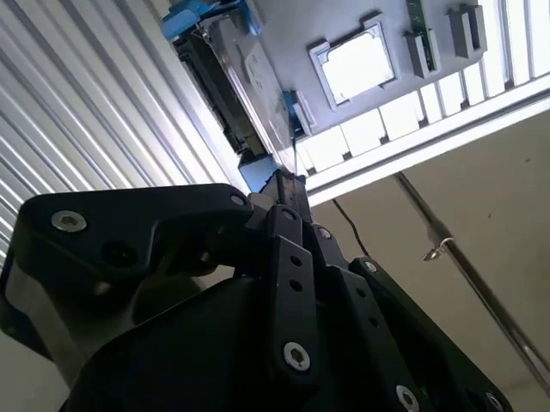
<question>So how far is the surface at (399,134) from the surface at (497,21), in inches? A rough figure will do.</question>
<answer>5 inches</answer>
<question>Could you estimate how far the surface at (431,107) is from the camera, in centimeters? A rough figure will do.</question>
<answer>32 centimeters</answer>
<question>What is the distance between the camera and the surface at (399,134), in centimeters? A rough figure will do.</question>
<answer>33 centimeters</answer>
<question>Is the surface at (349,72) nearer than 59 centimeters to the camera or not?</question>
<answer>Yes</answer>
